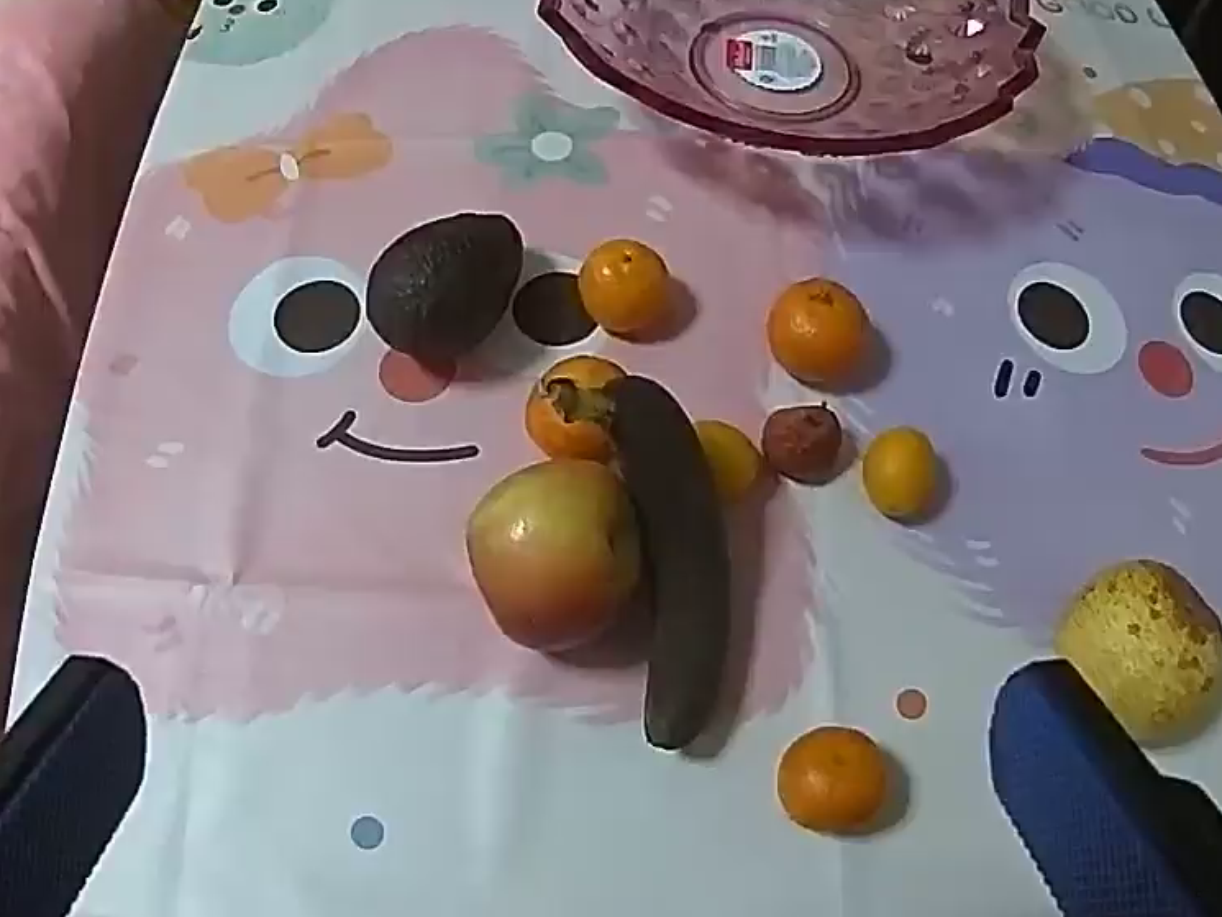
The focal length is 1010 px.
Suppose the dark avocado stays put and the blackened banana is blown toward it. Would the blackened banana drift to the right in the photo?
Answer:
no
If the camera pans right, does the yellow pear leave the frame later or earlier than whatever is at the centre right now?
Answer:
later
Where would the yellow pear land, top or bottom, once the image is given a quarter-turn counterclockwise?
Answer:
top
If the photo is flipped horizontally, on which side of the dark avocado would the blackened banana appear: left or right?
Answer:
left
